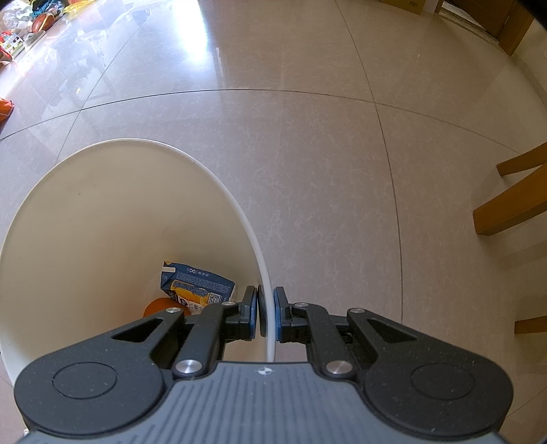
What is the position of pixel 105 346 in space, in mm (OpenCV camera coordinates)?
(-50, 33, 58)

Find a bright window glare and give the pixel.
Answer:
[202,44]

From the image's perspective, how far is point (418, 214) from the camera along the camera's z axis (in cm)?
39.8

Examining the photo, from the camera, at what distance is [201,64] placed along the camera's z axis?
0.48 m

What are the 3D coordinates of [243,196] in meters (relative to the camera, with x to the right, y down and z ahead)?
(-0.050, -0.063, 0.397)

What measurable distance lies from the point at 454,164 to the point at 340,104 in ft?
0.91

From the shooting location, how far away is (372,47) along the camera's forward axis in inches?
20.83

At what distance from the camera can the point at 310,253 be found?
379mm

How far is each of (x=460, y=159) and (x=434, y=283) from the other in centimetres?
29.2

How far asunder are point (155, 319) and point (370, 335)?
2.88 inches

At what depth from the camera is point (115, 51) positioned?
531 millimetres

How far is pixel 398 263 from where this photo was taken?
37.7cm

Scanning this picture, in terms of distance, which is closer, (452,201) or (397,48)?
(452,201)

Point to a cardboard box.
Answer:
(406, 4)

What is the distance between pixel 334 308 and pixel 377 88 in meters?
0.48

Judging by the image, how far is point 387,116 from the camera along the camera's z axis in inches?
17.81

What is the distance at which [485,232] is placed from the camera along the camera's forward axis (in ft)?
1.24
